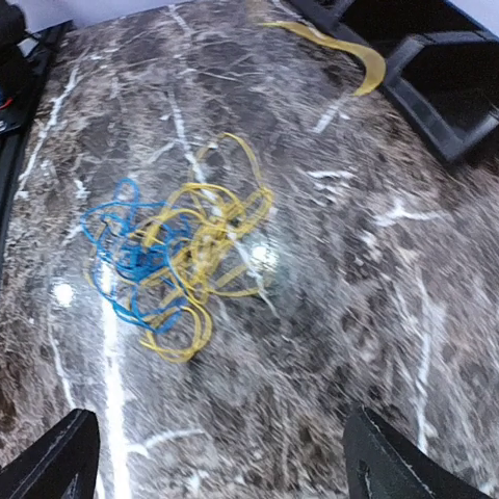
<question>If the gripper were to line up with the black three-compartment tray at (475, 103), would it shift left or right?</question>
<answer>Horizontally, the black three-compartment tray is offset from the gripper to the right.</answer>
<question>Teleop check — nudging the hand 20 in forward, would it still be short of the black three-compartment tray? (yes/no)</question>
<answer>No.</answer>
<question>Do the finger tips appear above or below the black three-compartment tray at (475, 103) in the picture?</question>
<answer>In the picture, the finger tips are below the black three-compartment tray at (475, 103).</answer>
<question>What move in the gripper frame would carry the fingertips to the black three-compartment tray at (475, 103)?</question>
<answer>The hand-frame displacement from the fingertips to the black three-compartment tray at (475, 103) is 12.1 in right, 4.2 in up and 12.3 in forward.</answer>
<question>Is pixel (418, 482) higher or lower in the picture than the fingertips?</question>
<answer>In the picture, pixel (418, 482) appears lower than the fingertips.</answer>
